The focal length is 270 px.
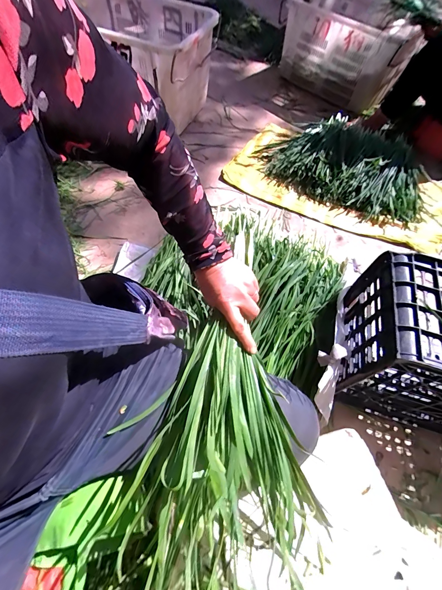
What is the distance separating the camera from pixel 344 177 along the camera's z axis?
1108 millimetres

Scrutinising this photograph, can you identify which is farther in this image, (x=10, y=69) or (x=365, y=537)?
(x=365, y=537)

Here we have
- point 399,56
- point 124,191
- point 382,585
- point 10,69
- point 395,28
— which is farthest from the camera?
point 399,56

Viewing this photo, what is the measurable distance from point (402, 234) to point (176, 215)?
1050 mm

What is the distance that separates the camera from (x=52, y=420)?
239 millimetres

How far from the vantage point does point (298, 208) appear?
1144mm

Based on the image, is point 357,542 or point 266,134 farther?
point 266,134

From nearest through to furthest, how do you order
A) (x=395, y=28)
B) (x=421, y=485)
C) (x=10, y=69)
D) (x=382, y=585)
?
(x=10, y=69), (x=382, y=585), (x=421, y=485), (x=395, y=28)

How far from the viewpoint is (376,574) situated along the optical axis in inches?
15.29

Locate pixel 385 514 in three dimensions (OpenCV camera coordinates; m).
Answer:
(0.252, 0.337, 0.421)

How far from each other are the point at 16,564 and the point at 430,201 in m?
1.594

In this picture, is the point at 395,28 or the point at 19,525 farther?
the point at 395,28

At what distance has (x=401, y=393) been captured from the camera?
0.570m

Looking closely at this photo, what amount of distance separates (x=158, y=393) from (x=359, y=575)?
385mm

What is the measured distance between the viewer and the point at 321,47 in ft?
4.027

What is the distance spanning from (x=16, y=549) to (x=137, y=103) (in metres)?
0.492

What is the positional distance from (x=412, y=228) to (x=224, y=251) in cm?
104.0

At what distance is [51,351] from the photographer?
171 millimetres

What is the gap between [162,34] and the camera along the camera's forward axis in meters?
1.181

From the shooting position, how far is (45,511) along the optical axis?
32.7 cm

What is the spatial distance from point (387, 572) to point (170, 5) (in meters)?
1.793

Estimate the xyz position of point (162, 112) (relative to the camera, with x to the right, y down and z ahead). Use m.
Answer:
(-0.066, -0.205, 0.307)

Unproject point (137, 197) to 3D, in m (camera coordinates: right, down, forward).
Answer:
(-0.328, -0.382, 1.077)
